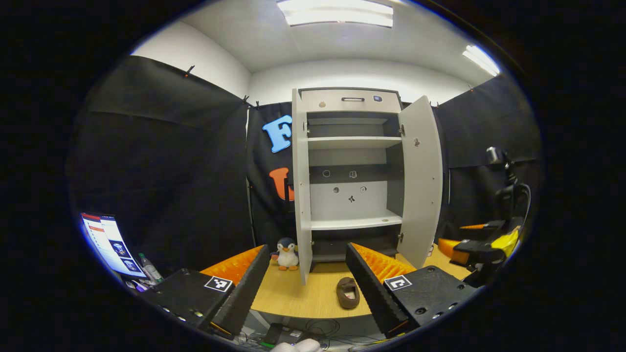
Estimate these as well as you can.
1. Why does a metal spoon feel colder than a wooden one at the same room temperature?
Metal conducts heat away from your hand faster than wood does.
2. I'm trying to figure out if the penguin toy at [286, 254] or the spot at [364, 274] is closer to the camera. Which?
The spot at [364, 274].
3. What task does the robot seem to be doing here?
Putting a shoe in the cabinet
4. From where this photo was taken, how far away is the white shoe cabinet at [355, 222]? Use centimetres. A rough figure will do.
69 centimeters.
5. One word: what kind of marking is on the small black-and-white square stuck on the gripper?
Fiducial
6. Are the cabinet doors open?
Yes, the cabinet doors are swung open.
